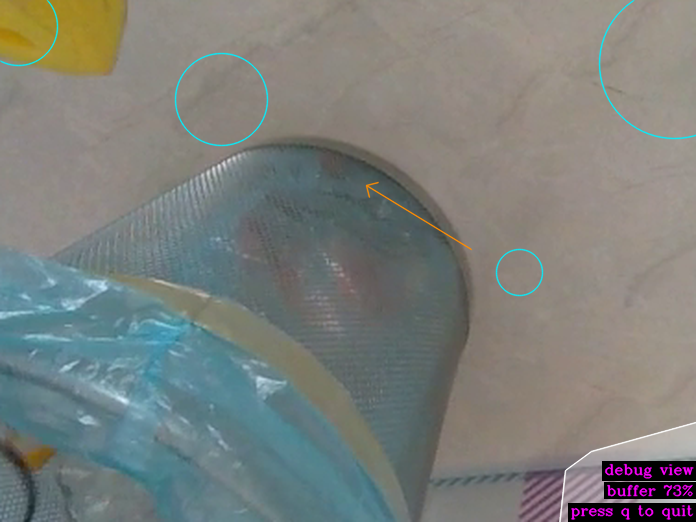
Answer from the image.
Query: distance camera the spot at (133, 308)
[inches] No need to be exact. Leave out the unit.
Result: 10
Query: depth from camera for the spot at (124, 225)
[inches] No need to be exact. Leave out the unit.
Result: 14
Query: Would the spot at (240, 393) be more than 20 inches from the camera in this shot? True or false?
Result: False.
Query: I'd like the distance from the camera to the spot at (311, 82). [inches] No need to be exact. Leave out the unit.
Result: 18
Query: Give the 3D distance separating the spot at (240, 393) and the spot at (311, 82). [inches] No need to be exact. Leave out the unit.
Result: 10
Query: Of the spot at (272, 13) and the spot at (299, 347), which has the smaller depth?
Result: spot at (299, 347)
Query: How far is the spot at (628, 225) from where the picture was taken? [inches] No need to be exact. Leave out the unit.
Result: 17
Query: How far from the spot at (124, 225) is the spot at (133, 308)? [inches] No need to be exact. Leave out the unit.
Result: 5
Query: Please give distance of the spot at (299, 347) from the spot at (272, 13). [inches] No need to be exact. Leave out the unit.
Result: 10
